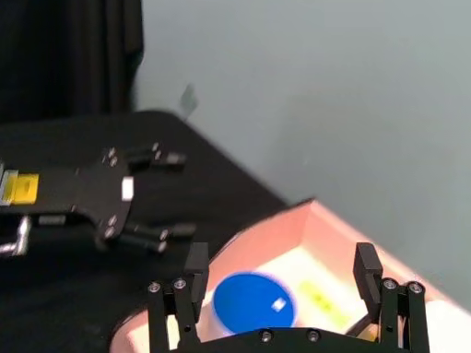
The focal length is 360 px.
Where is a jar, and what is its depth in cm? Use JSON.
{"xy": [253, 303], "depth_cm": 21.8}
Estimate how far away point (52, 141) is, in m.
0.628
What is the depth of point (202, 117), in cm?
75.0
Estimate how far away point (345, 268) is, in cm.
31.7
